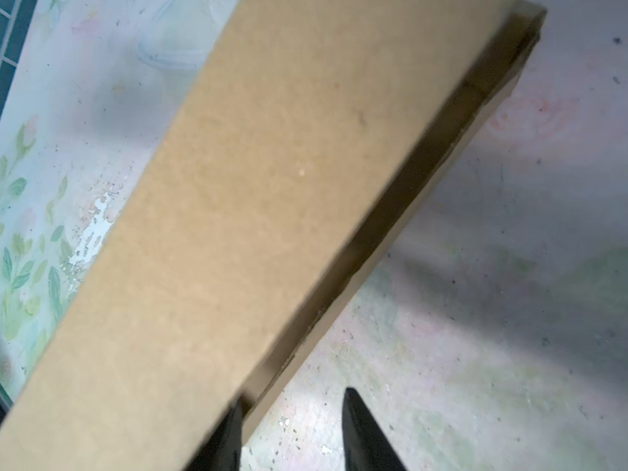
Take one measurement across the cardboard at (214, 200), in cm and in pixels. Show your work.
Physical size ~ 5.0 cm
Edges: (149, 164), (331, 267)
Size in pixels = sqrt((331 - 149)**2 + (267 - 164)**2) = 209 px
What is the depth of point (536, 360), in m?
0.149
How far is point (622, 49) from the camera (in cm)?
15.0
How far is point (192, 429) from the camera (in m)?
0.067
